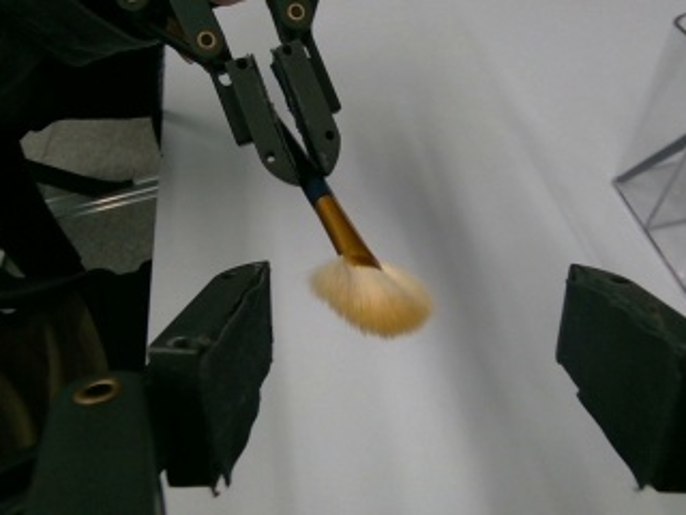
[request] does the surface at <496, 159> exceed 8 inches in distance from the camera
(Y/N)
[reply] Y
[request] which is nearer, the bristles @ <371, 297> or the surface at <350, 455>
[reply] the bristles @ <371, 297>
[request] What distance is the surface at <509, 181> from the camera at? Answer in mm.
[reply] 291 millimetres
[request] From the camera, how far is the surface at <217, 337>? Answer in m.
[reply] 0.07 metres
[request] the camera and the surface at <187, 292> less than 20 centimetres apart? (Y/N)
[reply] N
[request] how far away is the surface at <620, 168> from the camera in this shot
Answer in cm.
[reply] 26 centimetres
